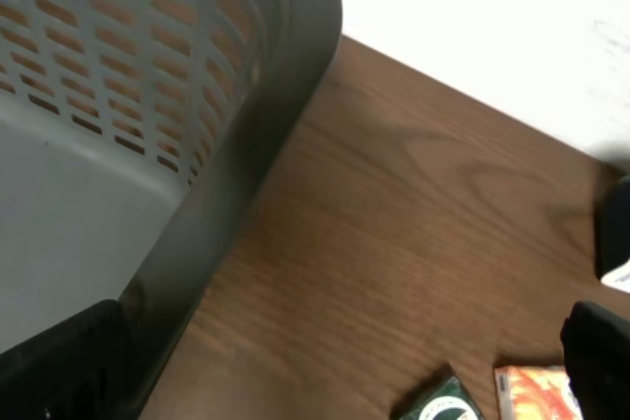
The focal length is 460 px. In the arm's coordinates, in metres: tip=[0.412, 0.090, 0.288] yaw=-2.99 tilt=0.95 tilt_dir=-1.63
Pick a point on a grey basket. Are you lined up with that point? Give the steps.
Grey basket: at (114, 40)
Going straight down, the gripper lands at: (225, 376)
Gap right in the picture ~ -0.095 m
Gap up in the picture ~ 0.166 m
Picture right, in the arm's axes = (cos(yaw), sin(yaw)) = (cos(-2.99), sin(-2.99)) = (-0.989, -0.151)
Picture up, in the arm's axes = (-sin(yaw), cos(yaw)) = (0.151, -0.989)
Move = gap right * picture right + gap up * picture up = -0.095 * (-0.989, -0.151) + 0.166 * (0.151, -0.989) = (0.119, -0.150) m
Goal = tip + move = (0.412, 0.090) + (0.119, -0.150) = (0.531, -0.060) m
Distance to move = sqrt(0.119**2 + (-0.150)**2) = 0.191 m
Lined up (within 0.02 m)? 0.191 >= 0.02, so no
